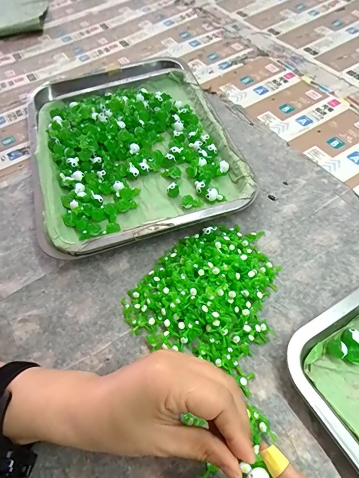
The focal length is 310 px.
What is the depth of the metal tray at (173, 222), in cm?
43.2
